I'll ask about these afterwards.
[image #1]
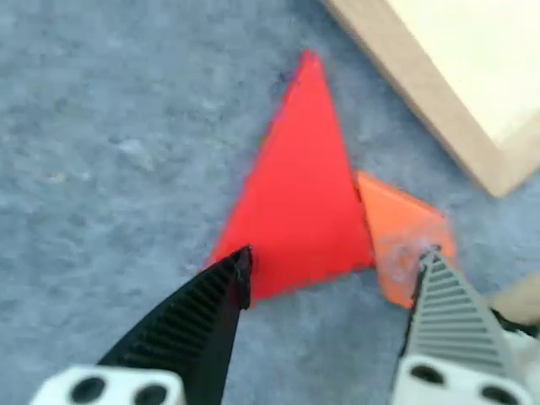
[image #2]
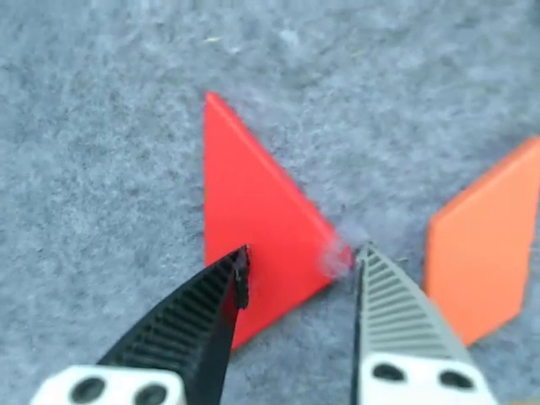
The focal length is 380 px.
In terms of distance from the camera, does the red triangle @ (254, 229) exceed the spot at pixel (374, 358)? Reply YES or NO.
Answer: YES
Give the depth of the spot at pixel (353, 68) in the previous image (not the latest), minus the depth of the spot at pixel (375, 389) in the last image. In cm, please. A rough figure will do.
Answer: 3 centimetres
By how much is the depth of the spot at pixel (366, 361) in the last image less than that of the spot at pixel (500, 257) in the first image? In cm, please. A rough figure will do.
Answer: 6 centimetres
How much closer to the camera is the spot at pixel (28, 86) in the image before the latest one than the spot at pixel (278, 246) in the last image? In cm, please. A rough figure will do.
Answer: 4 centimetres
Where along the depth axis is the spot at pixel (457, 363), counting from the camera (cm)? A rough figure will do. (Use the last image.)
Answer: 8 centimetres
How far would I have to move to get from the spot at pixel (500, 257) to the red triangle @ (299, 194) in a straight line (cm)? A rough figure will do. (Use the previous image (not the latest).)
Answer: 8 centimetres
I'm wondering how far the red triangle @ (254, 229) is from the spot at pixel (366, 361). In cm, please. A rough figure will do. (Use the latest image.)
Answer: 7 centimetres
